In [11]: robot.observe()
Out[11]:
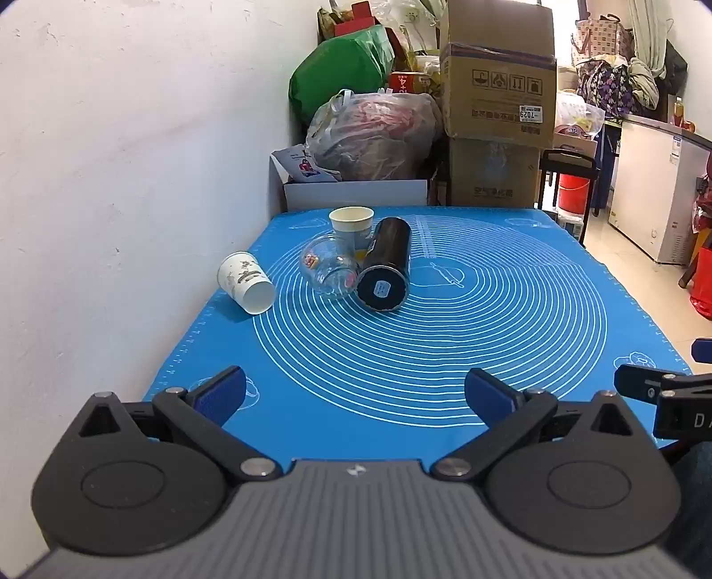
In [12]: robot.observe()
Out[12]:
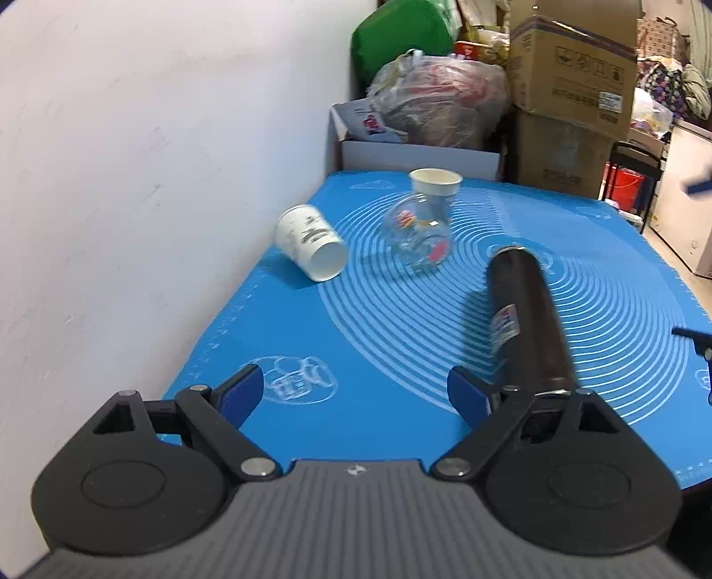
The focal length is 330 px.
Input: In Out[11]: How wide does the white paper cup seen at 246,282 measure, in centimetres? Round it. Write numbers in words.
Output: six centimetres
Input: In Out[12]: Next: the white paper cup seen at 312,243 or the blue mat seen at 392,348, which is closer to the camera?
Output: the blue mat
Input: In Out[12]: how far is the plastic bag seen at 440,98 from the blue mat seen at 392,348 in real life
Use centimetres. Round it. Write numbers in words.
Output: sixty-five centimetres
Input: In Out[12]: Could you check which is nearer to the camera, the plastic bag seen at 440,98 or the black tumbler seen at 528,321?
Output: the black tumbler
